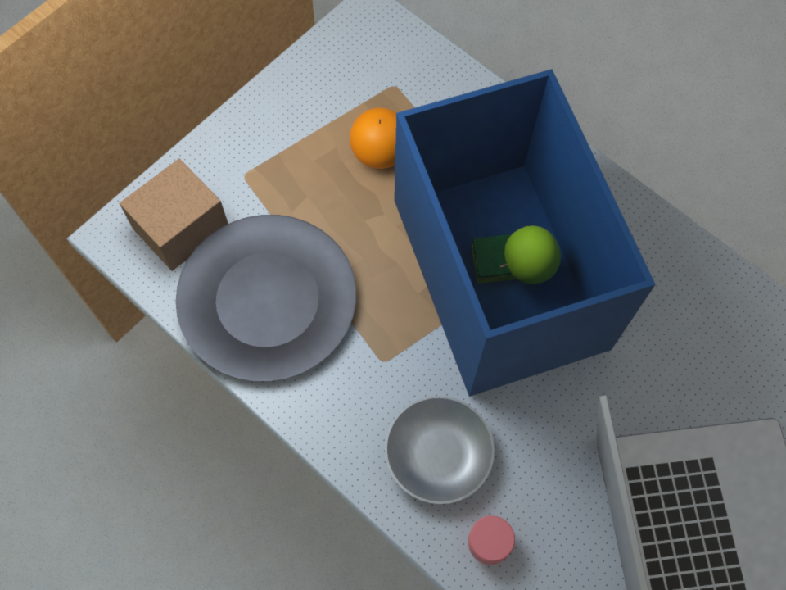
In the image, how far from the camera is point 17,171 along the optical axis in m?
1.38

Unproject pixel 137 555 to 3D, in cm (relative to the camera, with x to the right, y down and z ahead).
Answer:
(-48.3, 49.4, 181.5)

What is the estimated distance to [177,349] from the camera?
1973 mm

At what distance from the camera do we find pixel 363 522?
184.3cm

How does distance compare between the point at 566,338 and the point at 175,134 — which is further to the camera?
the point at 175,134

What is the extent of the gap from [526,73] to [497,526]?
1.37m

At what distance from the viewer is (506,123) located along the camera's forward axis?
48.51 inches

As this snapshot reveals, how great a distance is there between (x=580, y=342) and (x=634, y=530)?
0.28 metres

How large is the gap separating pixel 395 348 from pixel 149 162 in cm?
63.3

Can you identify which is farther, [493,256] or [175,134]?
[175,134]

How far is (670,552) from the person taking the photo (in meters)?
1.15

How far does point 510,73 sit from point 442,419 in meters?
1.25

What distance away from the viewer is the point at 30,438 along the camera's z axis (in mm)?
1898

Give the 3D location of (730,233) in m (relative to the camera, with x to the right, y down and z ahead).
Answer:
(0.736, -0.133, 2.088)

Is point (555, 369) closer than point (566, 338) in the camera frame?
No

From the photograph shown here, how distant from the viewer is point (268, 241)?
4.282ft

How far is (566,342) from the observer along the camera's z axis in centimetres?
115.1
